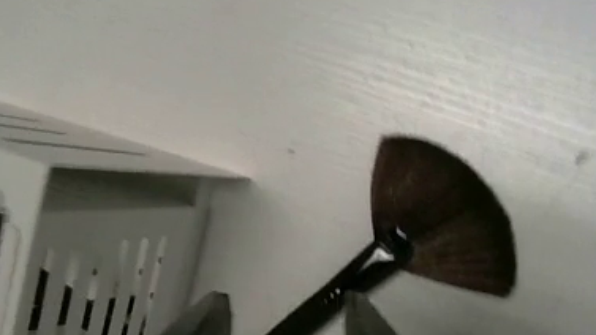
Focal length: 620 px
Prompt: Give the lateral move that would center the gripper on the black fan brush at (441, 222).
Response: 0.059 meters to the right

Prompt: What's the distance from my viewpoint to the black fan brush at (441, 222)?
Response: about 0.257 meters

